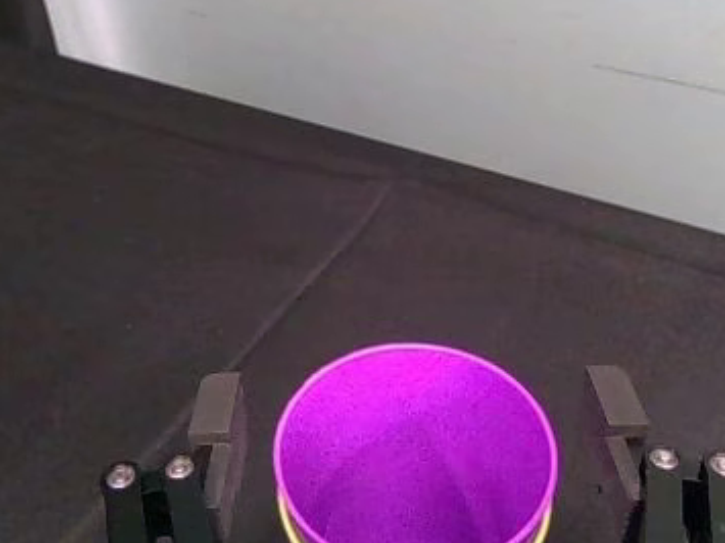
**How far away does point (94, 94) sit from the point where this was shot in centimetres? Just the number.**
52.8

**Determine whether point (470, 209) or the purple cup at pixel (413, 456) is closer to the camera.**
purple cup at pixel (413, 456)

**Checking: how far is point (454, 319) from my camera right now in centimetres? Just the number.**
35.2

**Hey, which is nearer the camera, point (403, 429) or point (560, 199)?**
point (403, 429)

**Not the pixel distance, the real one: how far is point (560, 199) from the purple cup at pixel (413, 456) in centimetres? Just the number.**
22.8

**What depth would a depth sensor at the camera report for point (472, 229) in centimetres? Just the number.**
40.2

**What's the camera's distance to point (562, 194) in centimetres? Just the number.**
42.2

